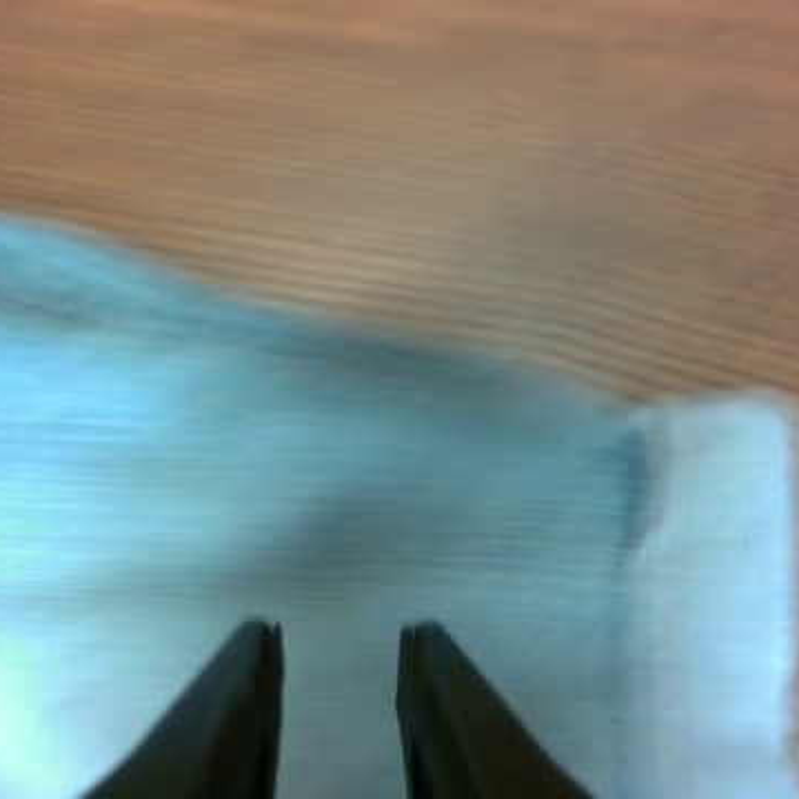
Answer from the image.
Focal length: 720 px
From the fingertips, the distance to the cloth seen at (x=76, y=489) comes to 0.118 m.
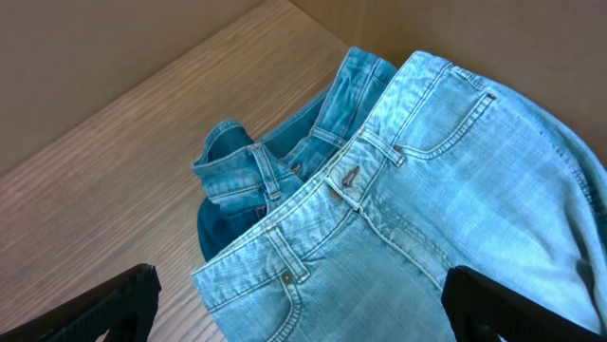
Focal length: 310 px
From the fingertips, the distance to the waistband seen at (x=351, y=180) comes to 0.187 m.
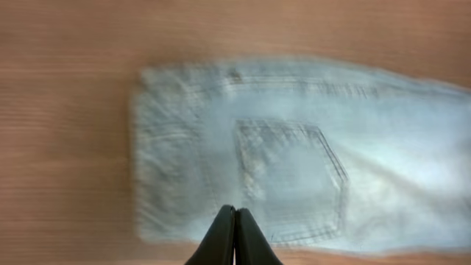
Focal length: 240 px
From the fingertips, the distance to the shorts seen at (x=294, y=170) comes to 0.214 m.
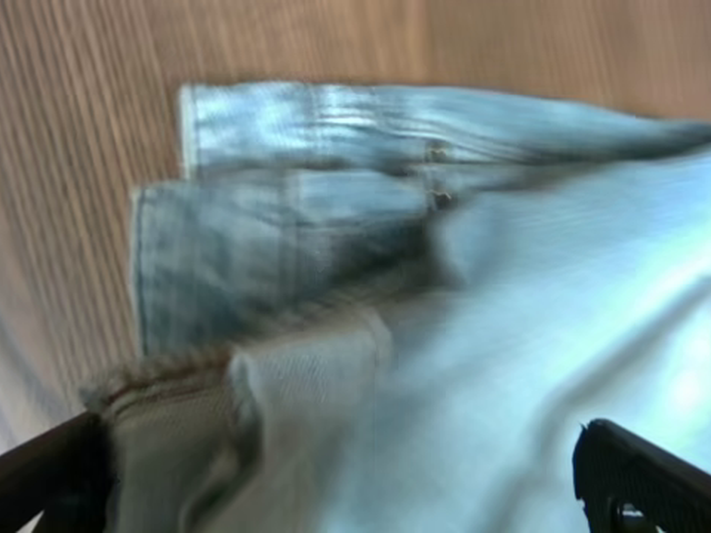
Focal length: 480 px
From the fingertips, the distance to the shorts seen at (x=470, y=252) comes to 0.115 m.
